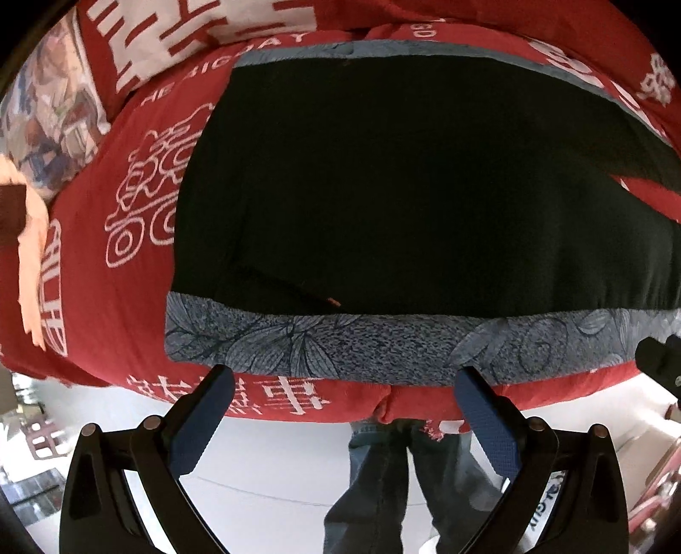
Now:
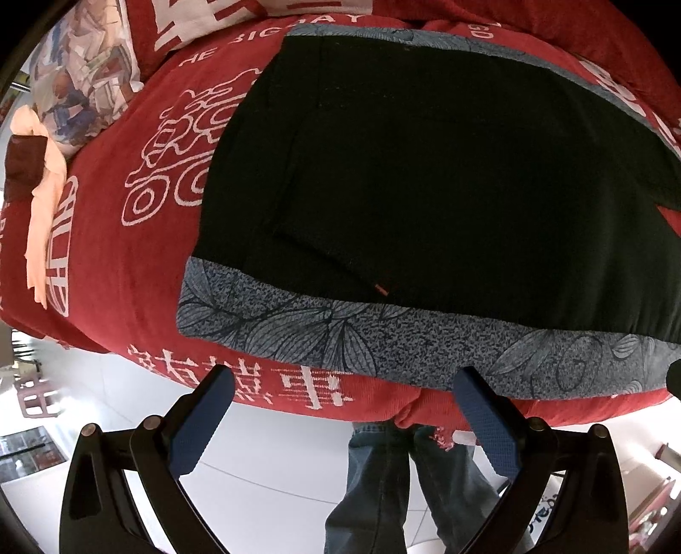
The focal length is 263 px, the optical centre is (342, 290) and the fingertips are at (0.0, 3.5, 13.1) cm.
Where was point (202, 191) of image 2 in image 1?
[173, 229]
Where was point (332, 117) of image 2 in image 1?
[275, 150]
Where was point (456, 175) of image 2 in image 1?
[393, 187]
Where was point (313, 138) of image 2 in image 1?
[260, 173]
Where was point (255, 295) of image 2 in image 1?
[227, 319]
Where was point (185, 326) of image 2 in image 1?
[173, 352]
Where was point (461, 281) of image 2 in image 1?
[406, 285]
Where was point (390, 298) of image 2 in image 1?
[343, 308]
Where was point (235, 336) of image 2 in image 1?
[215, 356]
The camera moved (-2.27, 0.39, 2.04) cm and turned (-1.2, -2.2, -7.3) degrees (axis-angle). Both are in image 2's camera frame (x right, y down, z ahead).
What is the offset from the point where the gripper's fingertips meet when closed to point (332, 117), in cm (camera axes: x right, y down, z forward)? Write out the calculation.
Match in image 1: (275, 150)
Lens distortion: too large to triangulate
Depth ≈ 16.1 cm
Right of the camera ≈ -0.7 cm
Down from the camera ≈ -12.5 cm
Offset = (right, down, depth) - fingertips = (-0.7, -12.5, 16.1) - (0.0, 3.5, 13.1) = (-0.7, -16.0, 3.0) cm
Would the fingertips close on that exact spot? no
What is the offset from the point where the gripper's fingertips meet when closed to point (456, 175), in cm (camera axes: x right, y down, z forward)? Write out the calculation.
Match in image 1: (393, 187)
Lens distortion: too large to triangulate
Depth ≈ 14.7 cm
Right of the camera ≈ 7.3 cm
Down from the camera ≈ -7.4 cm
Offset = (right, down, depth) - fingertips = (7.3, -7.4, 14.7) - (0.0, 3.5, 13.1) = (7.3, -10.9, 1.6) cm
Would the fingertips close on that exact spot? no
